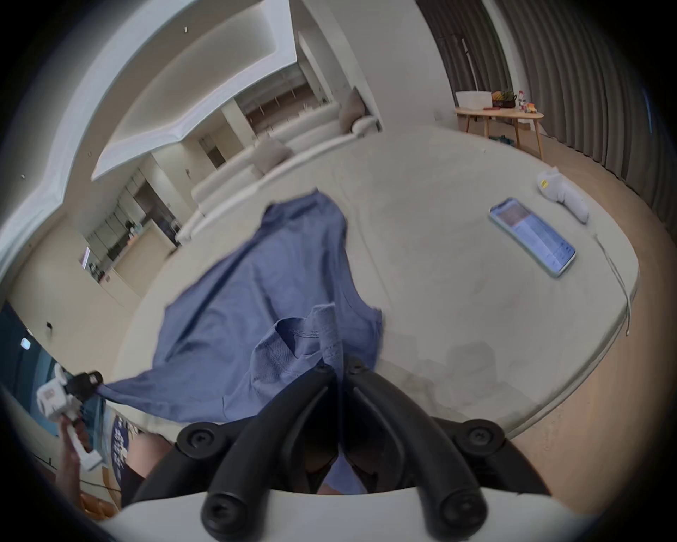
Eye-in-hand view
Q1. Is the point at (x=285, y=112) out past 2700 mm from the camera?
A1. Yes

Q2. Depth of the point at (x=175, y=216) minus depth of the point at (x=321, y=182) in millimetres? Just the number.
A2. 3433

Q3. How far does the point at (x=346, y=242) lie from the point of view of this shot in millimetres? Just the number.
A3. 348

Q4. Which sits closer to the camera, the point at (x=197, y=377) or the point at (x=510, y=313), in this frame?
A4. point at (x=510, y=313)

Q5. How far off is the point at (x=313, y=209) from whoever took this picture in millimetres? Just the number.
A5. 458

